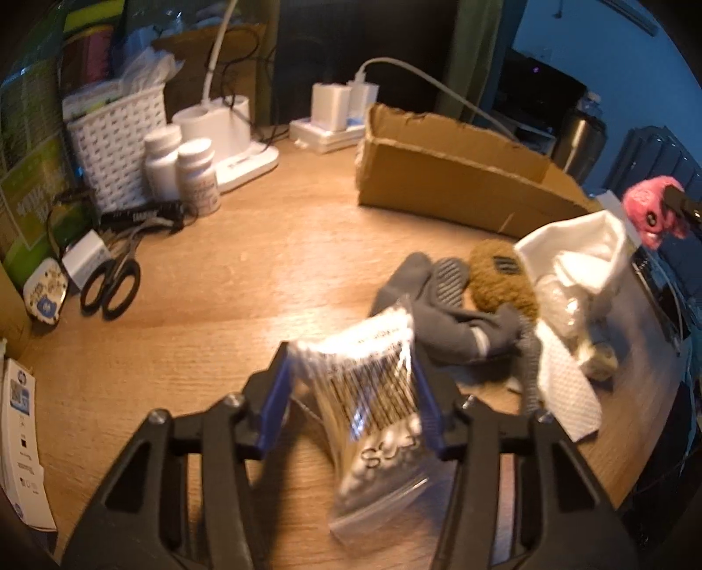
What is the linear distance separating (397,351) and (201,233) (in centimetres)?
17.9

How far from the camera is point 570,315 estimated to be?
147 mm

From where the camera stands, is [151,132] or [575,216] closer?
[151,132]

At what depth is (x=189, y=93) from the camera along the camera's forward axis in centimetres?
21.3

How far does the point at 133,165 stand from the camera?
16.7 cm

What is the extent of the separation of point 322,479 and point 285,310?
10.0cm

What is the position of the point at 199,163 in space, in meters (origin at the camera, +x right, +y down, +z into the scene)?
(-0.116, -0.093, 0.170)

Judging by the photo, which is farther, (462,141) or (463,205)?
(462,141)

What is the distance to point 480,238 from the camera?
23.3 cm

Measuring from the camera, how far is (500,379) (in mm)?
145

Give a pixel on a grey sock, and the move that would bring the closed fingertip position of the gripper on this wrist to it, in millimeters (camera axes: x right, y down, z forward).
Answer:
[456,325], offset (59, -12, 5)

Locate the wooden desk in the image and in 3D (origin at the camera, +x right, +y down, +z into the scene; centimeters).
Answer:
(211, 307), at (-8.7, 1.5, 15.4)

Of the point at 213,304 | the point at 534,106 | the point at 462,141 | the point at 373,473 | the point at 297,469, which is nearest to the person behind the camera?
the point at 373,473

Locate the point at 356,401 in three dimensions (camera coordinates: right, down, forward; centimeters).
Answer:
(0.3, 4.5, 9.5)

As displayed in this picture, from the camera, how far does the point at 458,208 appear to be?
22.5 cm

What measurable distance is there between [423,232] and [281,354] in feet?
0.557

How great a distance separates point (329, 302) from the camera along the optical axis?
169 mm

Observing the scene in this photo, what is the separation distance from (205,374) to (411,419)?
109mm

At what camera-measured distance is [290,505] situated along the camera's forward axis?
91mm
